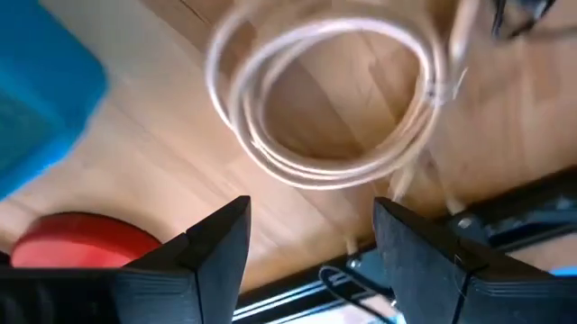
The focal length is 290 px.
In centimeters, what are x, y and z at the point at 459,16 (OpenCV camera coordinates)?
(9.8, -8.6, 16.7)

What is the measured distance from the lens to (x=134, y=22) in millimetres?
178

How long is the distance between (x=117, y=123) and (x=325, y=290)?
0.876 ft

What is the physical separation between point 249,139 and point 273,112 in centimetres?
2.9

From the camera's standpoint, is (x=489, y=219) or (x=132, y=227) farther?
(x=132, y=227)

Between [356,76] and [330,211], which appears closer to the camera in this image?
[356,76]

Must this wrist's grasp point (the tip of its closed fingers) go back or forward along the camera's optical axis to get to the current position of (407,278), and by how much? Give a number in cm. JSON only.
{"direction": "back", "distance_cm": 2.6}

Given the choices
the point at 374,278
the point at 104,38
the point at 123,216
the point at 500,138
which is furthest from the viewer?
the point at 374,278

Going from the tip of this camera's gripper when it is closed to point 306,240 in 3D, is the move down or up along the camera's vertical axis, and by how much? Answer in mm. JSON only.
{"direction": "down", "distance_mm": 61}

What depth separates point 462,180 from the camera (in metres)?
0.26

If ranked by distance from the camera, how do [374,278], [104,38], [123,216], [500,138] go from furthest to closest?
[374,278]
[123,216]
[500,138]
[104,38]

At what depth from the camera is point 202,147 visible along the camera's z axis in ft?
0.77

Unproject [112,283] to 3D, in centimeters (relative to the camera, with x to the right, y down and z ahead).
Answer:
(-2.1, 1.4, 3.4)

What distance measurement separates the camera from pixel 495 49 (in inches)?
7.44

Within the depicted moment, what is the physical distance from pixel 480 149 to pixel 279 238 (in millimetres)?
202

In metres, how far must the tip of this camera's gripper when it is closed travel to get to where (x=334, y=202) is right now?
0.17

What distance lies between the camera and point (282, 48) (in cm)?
16.4

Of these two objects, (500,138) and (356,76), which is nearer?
(356,76)

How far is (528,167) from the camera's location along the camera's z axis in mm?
249

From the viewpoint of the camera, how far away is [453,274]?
0.06 metres

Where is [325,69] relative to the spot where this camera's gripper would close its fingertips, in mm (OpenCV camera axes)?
(13, -83, 87)

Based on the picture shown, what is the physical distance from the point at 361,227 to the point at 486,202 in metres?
0.12

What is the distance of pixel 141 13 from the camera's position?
17.5 centimetres

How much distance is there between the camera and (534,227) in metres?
0.27

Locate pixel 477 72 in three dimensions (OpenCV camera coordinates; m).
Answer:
(0.128, -0.063, 0.198)

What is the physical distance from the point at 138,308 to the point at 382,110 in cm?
20.6

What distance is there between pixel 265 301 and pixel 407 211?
0.975 feet
